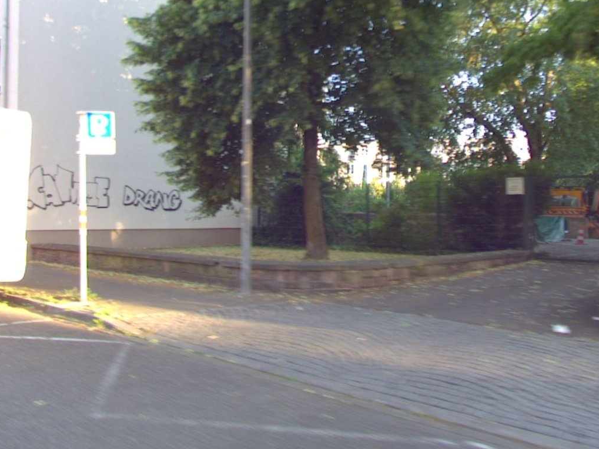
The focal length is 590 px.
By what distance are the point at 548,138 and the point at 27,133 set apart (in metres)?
27.1

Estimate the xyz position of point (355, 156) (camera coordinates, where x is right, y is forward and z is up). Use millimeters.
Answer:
(1561, 15968, 1810)

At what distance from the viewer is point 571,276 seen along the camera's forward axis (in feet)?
36.9

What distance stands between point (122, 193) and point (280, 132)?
778 centimetres

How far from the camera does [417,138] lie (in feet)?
46.1

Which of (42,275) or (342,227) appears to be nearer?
(42,275)

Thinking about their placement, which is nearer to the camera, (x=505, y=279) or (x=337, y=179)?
(x=505, y=279)

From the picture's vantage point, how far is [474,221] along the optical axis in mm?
15949

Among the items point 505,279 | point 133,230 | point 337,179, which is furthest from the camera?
point 337,179

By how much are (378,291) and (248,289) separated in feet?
7.12

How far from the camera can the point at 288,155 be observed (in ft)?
51.1

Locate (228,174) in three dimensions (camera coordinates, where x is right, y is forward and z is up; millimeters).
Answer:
(-1688, 14183, 1165)

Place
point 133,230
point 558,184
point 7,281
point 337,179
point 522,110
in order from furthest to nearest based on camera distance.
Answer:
point 522,110 → point 337,179 → point 133,230 → point 558,184 → point 7,281

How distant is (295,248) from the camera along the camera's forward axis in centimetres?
2017

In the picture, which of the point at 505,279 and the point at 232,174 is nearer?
the point at 505,279

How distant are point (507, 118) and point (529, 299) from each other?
24072 millimetres

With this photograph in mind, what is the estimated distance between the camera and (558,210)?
46.8ft

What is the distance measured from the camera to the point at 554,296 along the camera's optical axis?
8.89 metres

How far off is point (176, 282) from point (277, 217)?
9.95m

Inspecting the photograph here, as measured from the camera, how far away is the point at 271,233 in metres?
22.3

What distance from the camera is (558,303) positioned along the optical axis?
8192 millimetres

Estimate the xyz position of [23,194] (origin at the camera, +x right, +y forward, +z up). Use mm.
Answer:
(-4534, 9799, 480)

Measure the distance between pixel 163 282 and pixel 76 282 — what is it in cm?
193
